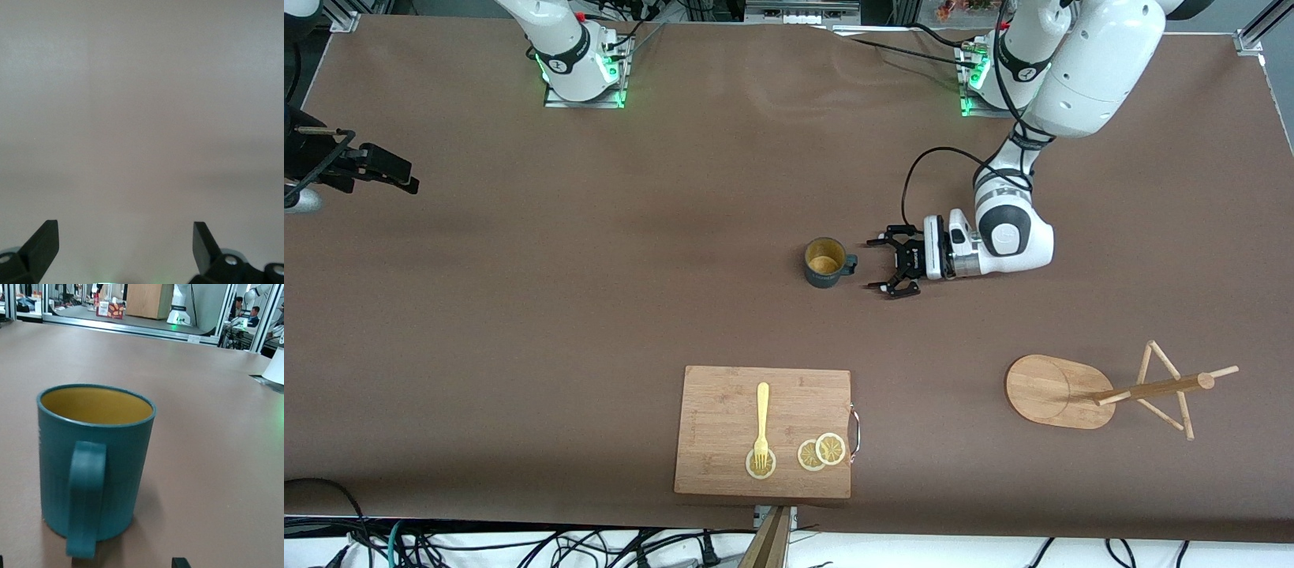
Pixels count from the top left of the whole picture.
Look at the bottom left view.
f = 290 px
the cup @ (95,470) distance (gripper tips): 55 millimeters.
